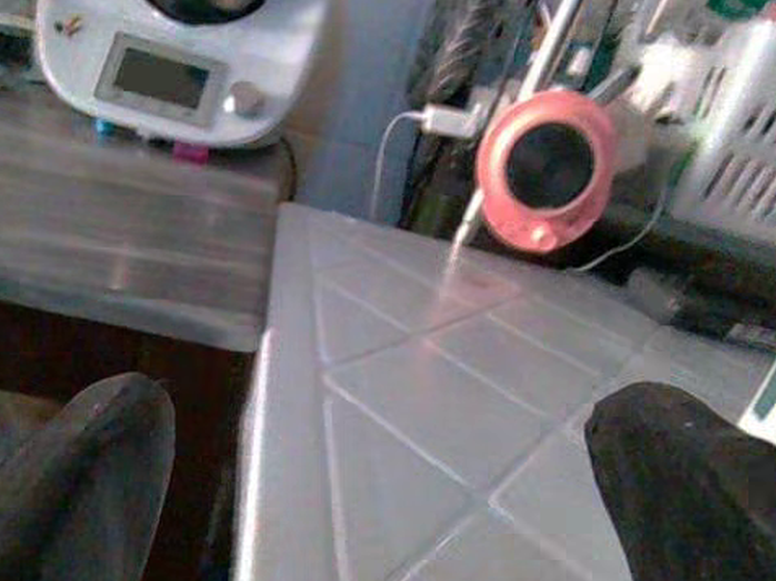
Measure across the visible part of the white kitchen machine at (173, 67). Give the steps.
True span ≈ 26.4 cm
Endpoints: (43, 67), (309, 67)
Span in pixels = 309 - 43 = 266 px
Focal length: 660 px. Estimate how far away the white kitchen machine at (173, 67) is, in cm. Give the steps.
Depth = focal length · true span / span in pixels = 660 · 26.4 / 266 = 65.5 cm
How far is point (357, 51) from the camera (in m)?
0.86
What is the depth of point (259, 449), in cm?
24.5
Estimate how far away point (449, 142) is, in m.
0.76
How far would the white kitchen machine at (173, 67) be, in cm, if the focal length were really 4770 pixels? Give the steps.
Depth = focal length · true span / span in pixels = 4770 · 26.4 / 266 = 473.4 cm
